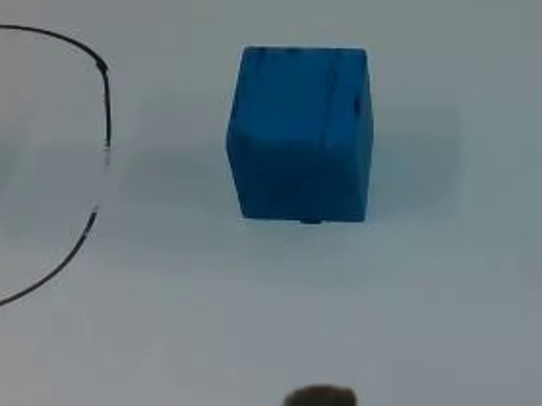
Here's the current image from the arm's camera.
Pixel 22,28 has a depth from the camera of 22 in.
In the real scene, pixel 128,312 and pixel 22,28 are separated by 7 in, point to point.
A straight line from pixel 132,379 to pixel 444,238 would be 5 in long.
